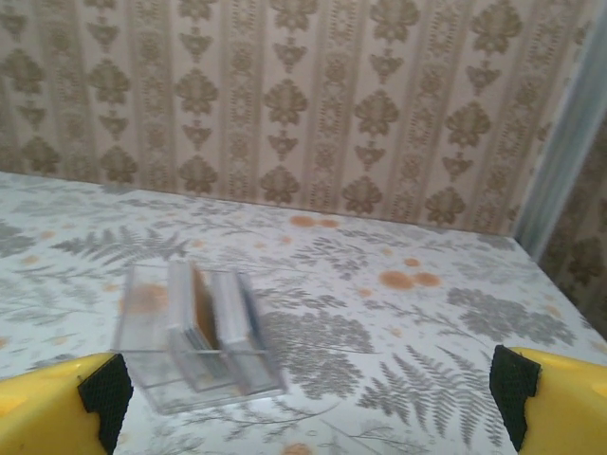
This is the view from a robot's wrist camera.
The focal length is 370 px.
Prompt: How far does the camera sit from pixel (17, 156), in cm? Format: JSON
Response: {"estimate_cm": 65.0}

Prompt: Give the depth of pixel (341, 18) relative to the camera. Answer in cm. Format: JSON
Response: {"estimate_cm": 52.0}

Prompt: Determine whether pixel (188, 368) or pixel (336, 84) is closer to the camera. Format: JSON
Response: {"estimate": "pixel (188, 368)"}

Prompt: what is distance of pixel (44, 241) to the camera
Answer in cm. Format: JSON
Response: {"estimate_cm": 44.5}

